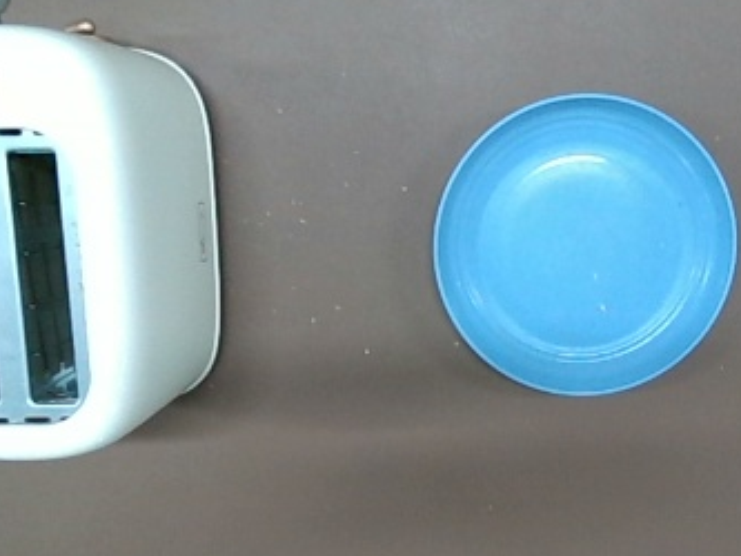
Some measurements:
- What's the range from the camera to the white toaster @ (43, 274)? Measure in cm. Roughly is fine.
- 46 centimeters.
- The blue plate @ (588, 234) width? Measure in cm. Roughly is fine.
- 20 centimeters.
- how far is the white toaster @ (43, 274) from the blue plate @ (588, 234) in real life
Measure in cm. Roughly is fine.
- 33 centimeters.
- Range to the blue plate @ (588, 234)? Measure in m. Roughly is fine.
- 0.58 meters.
